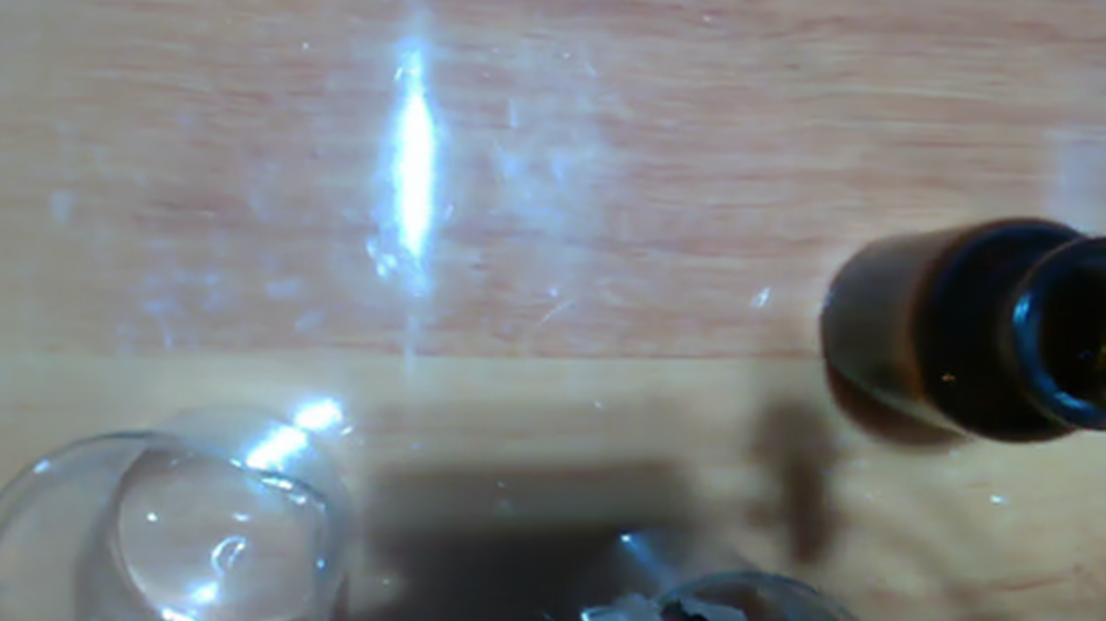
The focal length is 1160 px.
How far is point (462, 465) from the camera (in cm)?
35.2
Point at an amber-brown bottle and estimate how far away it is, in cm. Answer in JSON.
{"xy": [1014, 325], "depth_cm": 25.4}
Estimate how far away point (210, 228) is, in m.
0.35
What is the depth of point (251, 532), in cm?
35.0
